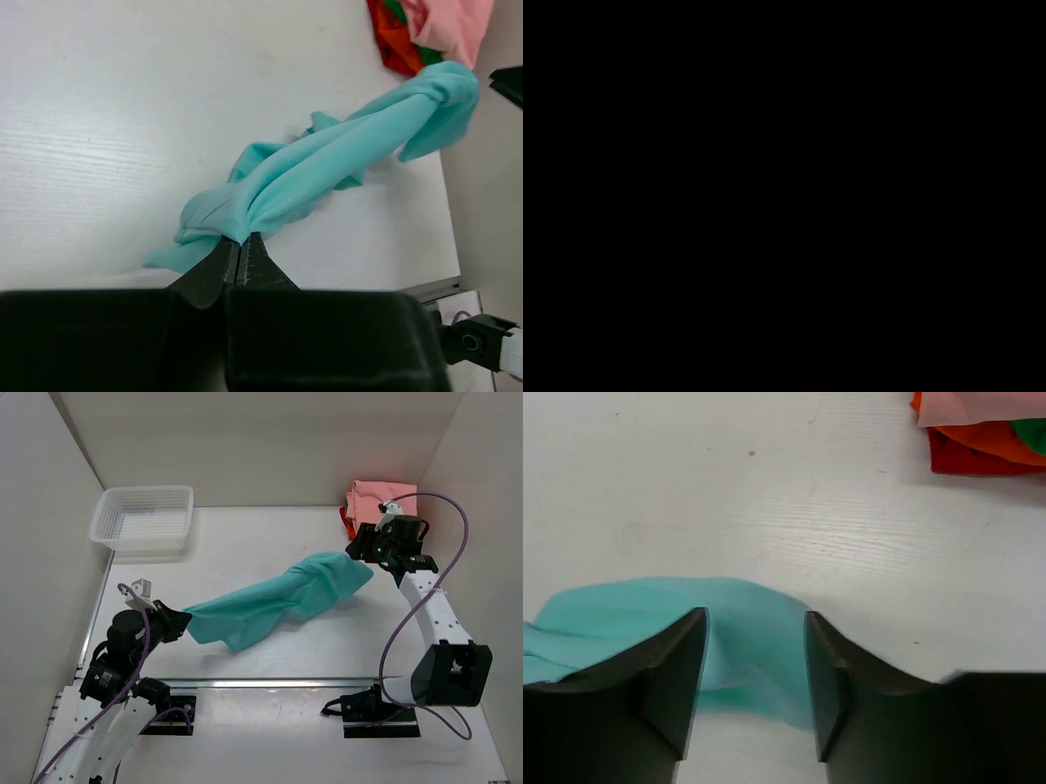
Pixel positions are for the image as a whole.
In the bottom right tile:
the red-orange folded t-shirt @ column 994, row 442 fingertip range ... 257 millimetres.
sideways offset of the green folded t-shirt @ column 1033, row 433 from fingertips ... Right: 199 millimetres.
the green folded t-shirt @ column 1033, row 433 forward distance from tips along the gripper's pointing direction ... 160 millimetres.
